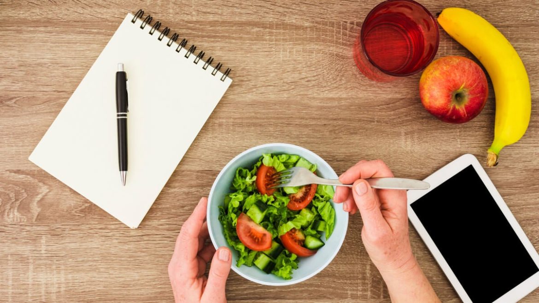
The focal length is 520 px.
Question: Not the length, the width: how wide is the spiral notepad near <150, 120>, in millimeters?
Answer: Somewhere near 146 millimeters.

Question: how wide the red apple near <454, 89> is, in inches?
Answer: It's about 3.0 inches across.

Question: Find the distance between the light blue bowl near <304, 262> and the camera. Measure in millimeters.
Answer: Its depth is about 570 millimeters.

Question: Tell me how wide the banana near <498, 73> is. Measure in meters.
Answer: The banana near <498, 73>: about 0.041 meters.

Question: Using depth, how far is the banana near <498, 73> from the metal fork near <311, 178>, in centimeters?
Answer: About 27.1 centimeters apart.

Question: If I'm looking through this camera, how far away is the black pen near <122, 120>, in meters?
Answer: Around 0.589 meters.

